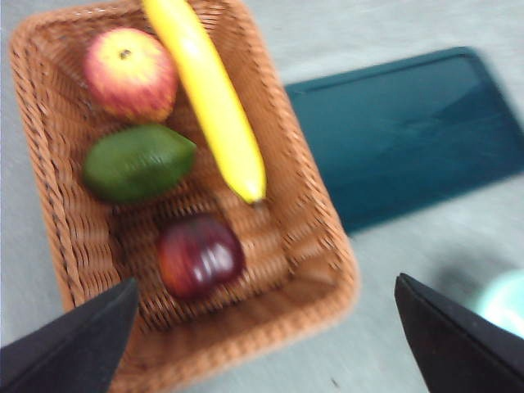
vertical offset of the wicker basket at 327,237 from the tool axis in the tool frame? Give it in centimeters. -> 5.8 centimeters down
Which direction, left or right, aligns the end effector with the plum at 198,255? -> Left
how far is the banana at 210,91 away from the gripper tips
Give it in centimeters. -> 22.7 centimeters
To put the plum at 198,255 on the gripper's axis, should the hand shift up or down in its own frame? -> Down
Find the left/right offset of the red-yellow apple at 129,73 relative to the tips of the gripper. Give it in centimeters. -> 10.4 centimeters to the left
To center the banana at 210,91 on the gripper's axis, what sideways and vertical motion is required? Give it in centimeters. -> 4.9 centimeters to the left, 4.5 centimeters up
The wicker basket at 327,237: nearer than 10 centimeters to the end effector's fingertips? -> Nope
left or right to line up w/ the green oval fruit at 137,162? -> Left
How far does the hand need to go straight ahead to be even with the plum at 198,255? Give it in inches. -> 4.7 inches
